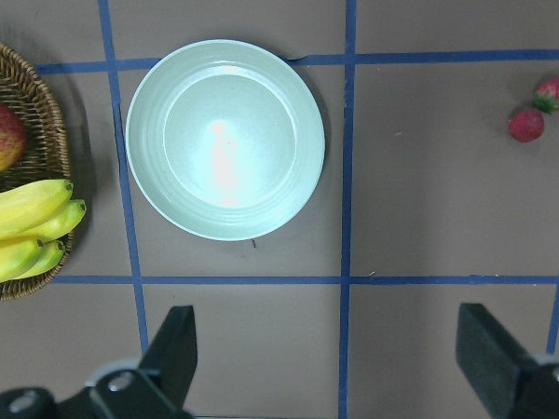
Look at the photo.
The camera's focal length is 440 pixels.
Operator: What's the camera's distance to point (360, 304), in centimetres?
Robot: 50 centimetres
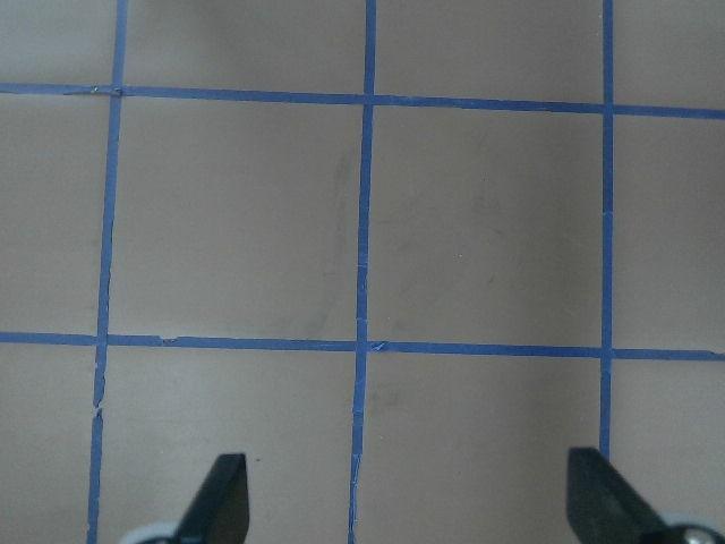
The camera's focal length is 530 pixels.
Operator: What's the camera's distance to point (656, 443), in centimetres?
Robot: 50 centimetres
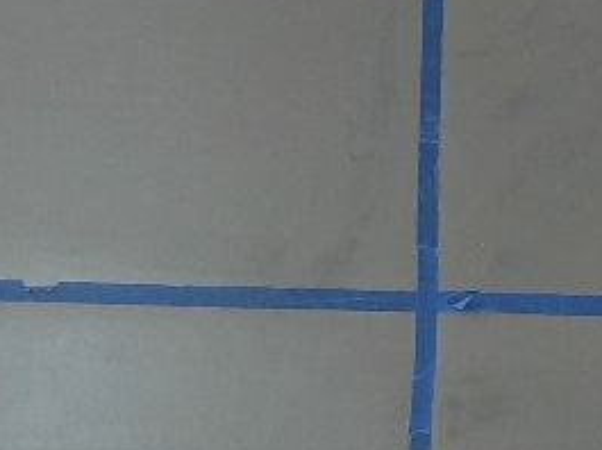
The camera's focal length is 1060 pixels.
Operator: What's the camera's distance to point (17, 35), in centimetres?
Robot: 51 centimetres
